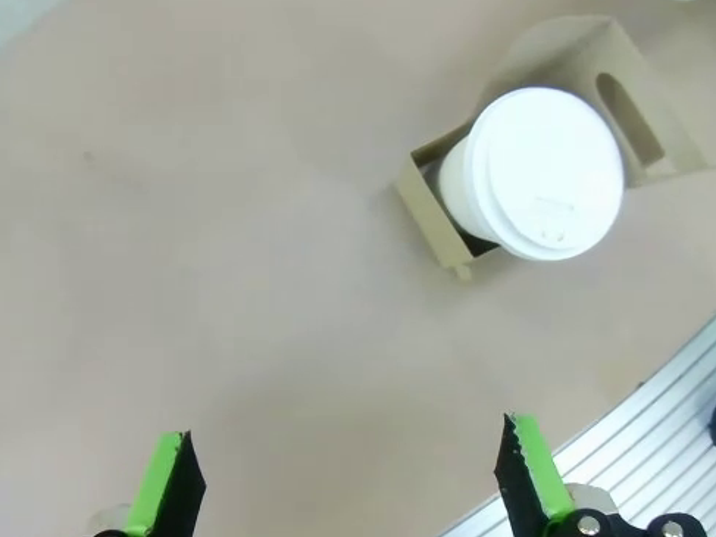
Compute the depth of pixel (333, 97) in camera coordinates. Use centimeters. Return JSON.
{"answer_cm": 43.5}

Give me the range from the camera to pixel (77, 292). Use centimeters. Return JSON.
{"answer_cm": 41.4}

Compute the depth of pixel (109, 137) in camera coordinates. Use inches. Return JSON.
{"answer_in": 16.7}

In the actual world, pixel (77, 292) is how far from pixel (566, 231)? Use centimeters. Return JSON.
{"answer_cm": 38.2}

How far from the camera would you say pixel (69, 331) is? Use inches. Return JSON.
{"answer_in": 16.2}

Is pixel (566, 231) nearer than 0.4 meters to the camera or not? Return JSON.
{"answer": true}

